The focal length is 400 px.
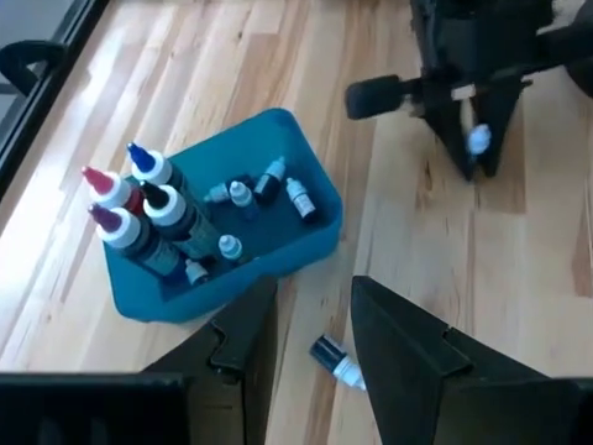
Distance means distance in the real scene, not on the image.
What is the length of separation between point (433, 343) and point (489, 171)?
313mm

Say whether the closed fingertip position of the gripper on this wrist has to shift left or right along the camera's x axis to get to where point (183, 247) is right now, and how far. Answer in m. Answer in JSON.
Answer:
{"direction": "left", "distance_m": 0.100}

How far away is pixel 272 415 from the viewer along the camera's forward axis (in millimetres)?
301

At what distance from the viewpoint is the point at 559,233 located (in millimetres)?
324

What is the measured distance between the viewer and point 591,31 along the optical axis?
296 mm

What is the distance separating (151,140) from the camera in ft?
1.453

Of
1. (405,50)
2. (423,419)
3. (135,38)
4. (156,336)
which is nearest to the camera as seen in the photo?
(423,419)

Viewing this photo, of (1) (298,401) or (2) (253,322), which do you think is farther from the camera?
(1) (298,401)

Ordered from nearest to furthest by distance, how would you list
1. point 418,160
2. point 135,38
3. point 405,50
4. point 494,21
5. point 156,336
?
point 494,21 < point 156,336 < point 418,160 < point 405,50 < point 135,38

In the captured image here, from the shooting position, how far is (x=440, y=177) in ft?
1.191

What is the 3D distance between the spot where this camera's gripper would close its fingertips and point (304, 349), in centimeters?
22.4

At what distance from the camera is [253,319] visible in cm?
7.7

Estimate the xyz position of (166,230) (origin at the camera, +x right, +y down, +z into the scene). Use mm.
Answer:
(-98, 6, 298)

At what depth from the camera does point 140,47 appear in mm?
515

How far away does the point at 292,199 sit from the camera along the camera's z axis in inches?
14.38

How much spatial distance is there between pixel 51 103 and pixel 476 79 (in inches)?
19.26

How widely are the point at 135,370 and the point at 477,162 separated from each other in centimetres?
34.4

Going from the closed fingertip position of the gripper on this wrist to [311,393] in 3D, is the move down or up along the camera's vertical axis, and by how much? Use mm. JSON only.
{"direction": "down", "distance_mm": 110}

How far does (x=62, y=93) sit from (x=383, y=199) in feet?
1.414

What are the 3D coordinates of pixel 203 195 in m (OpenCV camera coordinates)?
(-0.091, -0.026, 0.386)

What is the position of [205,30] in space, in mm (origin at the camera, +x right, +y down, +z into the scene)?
(-116, -245, 507)

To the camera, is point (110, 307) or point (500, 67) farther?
point (110, 307)

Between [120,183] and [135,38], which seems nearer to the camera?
[120,183]

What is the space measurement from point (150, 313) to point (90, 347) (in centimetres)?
9.9

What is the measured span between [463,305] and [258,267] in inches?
6.37

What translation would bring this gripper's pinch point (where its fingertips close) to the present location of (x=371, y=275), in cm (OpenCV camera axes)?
(5.5, 2.4, 22.6)

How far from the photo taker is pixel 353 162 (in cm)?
38.6
